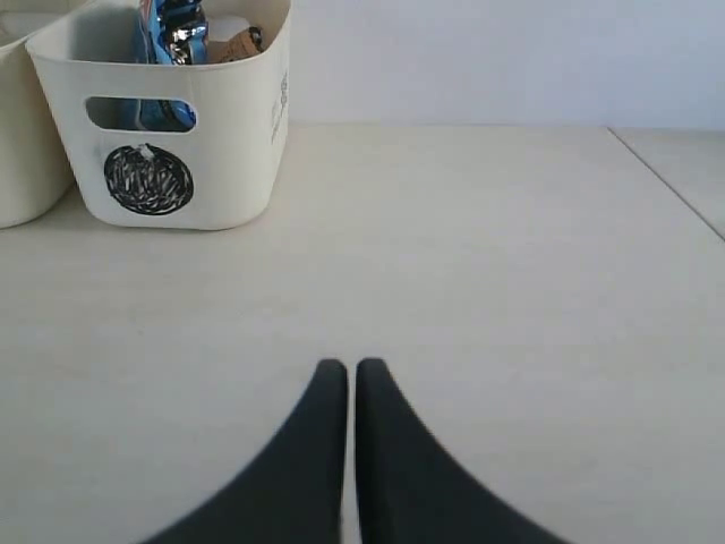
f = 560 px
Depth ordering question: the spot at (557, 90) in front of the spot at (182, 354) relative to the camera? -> no
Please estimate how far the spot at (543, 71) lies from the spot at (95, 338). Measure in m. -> approximately 0.539m
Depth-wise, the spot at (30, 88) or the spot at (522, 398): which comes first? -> the spot at (522, 398)
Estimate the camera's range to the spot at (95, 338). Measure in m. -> approximately 0.368m
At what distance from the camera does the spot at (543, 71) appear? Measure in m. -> approximately 0.645m
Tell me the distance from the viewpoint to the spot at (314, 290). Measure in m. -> approximately 0.416m
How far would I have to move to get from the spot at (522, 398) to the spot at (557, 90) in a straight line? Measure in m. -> approximately 0.442m
